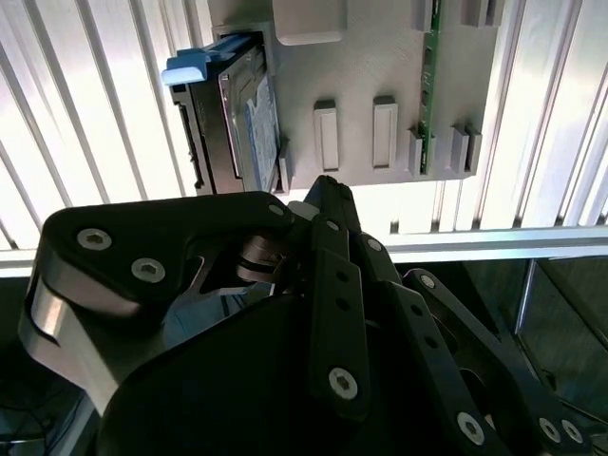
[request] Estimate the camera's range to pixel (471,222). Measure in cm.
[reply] About 36.3 centimetres.
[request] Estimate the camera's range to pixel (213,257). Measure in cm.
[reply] About 10.2 centimetres.
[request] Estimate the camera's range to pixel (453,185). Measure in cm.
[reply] About 34.2 centimetres.
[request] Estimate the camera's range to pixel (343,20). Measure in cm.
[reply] About 15.0 centimetres.
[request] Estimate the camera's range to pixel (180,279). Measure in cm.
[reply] About 7.8 centimetres.
